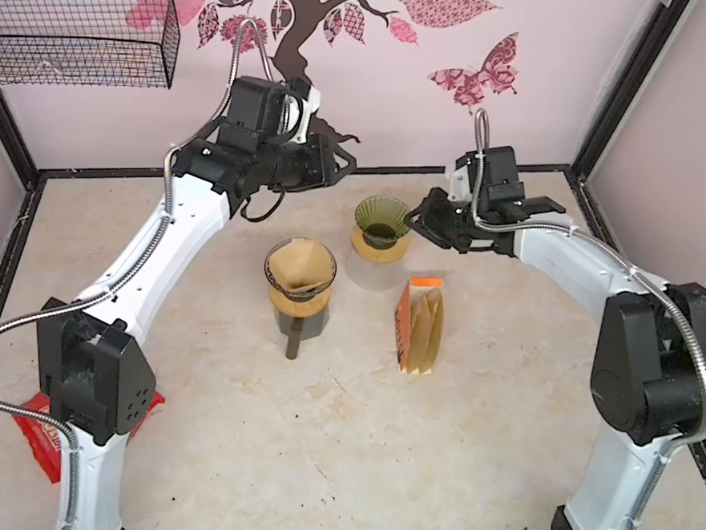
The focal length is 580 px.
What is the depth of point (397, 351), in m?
0.97
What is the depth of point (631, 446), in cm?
54.6
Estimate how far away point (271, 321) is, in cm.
99.8
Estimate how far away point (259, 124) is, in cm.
65.9
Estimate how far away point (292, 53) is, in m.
1.08
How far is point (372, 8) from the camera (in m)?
1.01
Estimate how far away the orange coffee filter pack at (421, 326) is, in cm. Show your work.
Real size ≈ 16.1 cm
Edges: (421, 276), (421, 375)
Size in the image = 375 - 276 = 99 px
Distance from the camera = focal length * real size / size in the image = 580 * 16.1 / 99 = 94.3 cm
